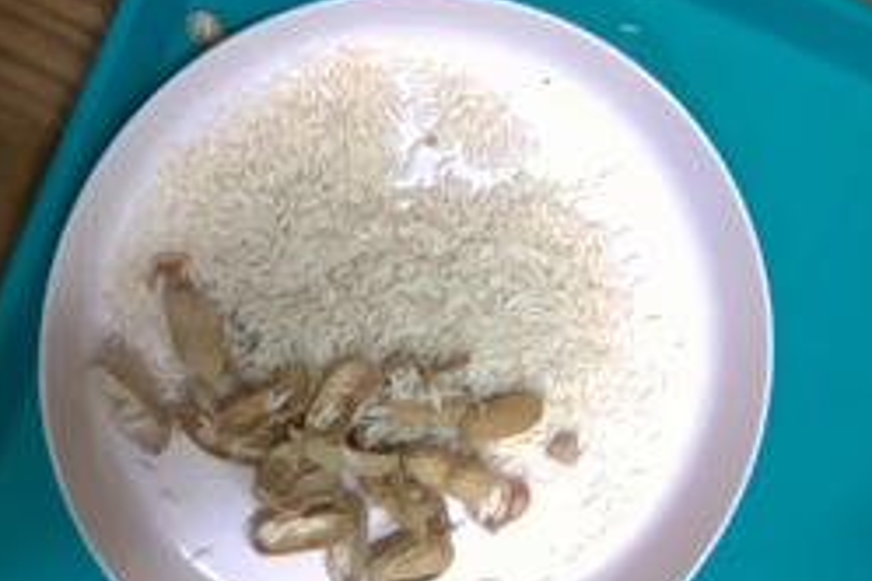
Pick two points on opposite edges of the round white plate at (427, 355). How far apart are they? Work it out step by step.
Real size: about 18.6 cm
Edge pixels: (43, 355), (768, 355)
Size in pixels = 768 - 43 = 725 px
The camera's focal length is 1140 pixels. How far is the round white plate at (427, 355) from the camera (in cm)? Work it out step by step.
Distance from the camera = focal length * real size / size in pixels = 1140 * 18.6 / 725 = 29.2 cm
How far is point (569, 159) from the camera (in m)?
0.302
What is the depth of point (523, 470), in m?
0.303
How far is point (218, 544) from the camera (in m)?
0.296
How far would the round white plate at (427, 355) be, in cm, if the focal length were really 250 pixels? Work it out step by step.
Distance from the camera = focal length * real size / size in pixels = 250 * 18.6 / 725 = 6.4 cm
